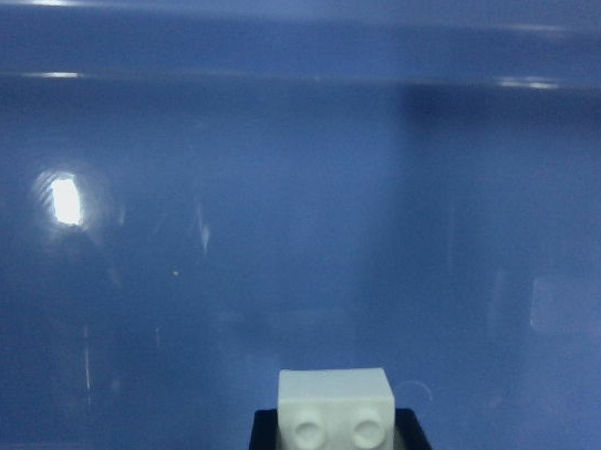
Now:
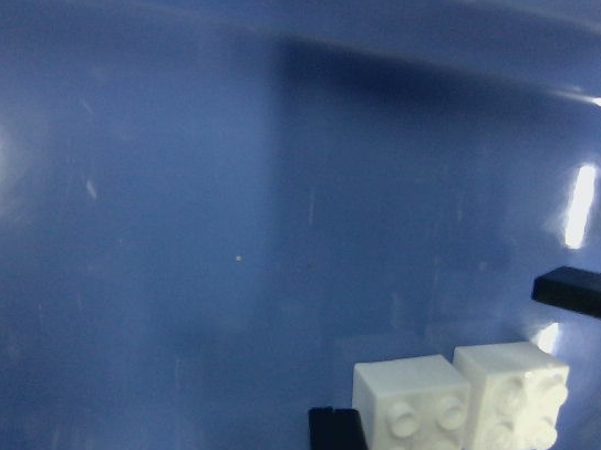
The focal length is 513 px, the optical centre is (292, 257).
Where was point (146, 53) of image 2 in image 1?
[74, 104]
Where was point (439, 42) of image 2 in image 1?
[338, 56]
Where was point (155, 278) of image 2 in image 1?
[108, 296]
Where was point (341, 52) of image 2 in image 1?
[245, 79]
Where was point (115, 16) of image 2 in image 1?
[45, 77]
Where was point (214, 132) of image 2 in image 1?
[141, 163]
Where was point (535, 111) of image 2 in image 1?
[457, 107]
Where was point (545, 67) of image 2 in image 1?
[454, 64]
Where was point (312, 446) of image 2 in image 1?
on the gripper
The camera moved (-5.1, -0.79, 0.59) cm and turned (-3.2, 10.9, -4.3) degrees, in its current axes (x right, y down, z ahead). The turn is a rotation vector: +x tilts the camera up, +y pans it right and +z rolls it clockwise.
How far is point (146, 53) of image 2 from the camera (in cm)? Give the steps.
In image 1: (74, 104)
Lens distortion: small
Without the rotation = (74, 104) rotated by (3.2, -10.9, 4.3) degrees = (-44, 32)
Disparity in x = -44 − 146 = -190 px
Pixels from centre = -44 − 292 = -336 px
Depth = (focal length × move right − pixels from centre × move ahead) / disparity = (513 × (-5.1) − (-336) × 0.59) / (-190) = (-2616.3 − (-198.24)) / (-190) = -2418.06 / (-190) = 12.7 cm
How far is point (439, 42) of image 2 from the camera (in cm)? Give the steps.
In image 1: (338, 56)
Lens distortion: small
Without the rotation = (338, 56) rotated by (3.2, -10.9, 4.3) degrees = (257, 23)
Disparity in x = 257 − 439 = -182 px
Pixels from centre = 257 − 292 = -35 px
Depth = (focal length × move right − pixels from centre × move ahead) / disparity = (513 × (-5.1) − (-35) × 0.59) / (-182) = (-2616.3 − (-20.65)) / (-182) = -2595.65 / (-182) = 14.3 cm
